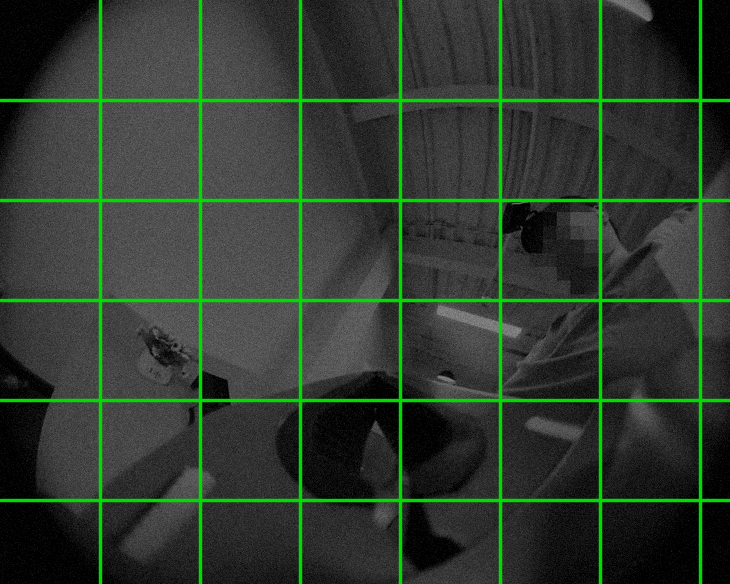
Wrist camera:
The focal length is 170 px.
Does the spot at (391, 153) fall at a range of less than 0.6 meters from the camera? Nope
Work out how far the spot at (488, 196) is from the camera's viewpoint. 1.25 meters
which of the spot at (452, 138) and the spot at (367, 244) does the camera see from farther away The spot at (367, 244)
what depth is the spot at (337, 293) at 1.58 meters
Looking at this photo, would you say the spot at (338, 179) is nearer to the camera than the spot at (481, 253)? Yep
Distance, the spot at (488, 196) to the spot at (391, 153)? 0.97 meters
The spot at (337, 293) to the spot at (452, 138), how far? 1.66 meters
